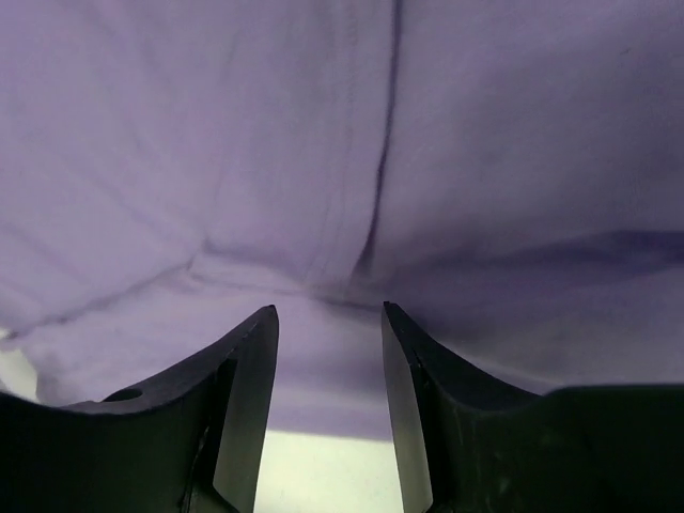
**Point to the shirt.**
(354, 191)

